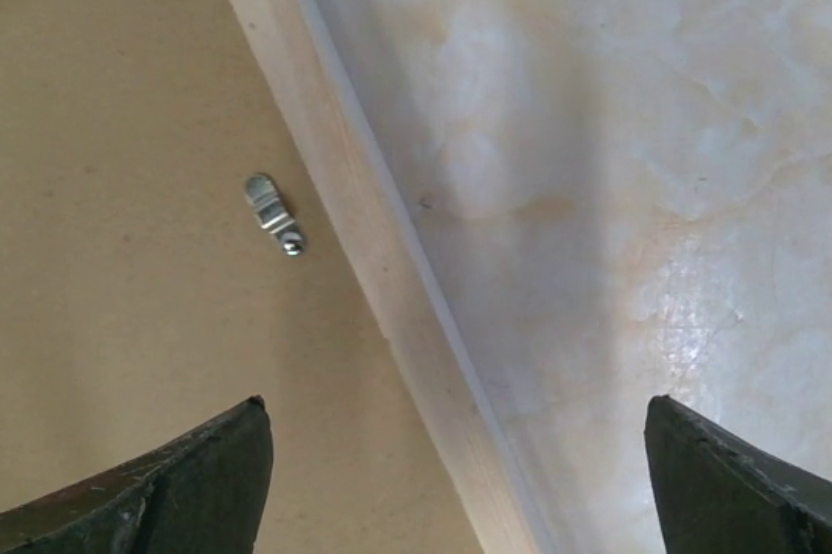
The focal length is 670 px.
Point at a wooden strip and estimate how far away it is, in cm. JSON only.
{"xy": [323, 105], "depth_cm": 17.3}
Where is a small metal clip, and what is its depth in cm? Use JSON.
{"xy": [277, 221], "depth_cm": 18.4}
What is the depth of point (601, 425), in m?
0.19
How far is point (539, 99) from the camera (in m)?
0.17
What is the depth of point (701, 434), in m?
0.12
